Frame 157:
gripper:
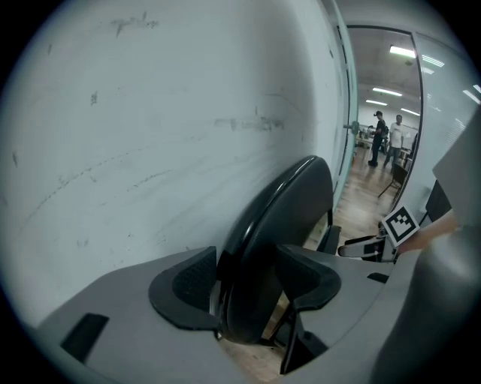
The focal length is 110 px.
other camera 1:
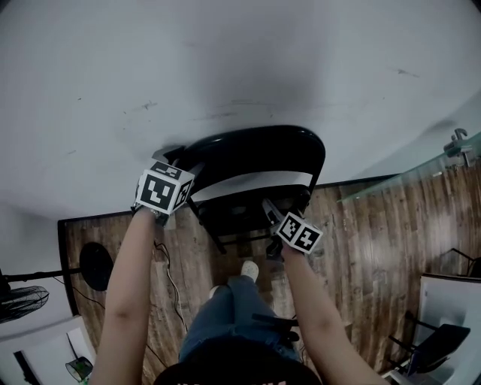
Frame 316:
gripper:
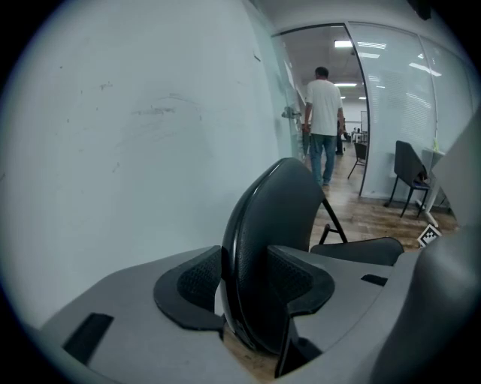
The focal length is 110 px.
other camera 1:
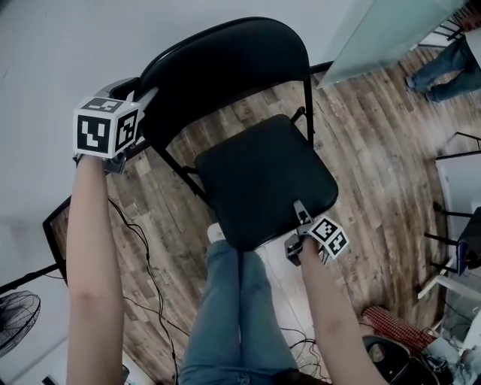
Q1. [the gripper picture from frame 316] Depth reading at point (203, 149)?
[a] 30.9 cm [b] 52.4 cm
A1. [a]

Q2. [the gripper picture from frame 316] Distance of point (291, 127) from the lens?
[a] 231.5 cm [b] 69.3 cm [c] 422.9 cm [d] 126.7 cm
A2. [b]

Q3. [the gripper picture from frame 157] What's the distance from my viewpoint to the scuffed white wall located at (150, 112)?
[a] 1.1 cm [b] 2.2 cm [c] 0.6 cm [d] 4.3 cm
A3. [d]

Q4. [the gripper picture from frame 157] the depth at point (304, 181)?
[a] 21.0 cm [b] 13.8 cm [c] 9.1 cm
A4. [b]

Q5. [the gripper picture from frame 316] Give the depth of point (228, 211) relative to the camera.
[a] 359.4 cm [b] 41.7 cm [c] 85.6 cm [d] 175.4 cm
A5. [b]

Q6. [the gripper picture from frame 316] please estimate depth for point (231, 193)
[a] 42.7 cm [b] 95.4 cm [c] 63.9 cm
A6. [a]

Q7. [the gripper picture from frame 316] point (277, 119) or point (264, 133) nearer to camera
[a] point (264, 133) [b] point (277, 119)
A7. [a]

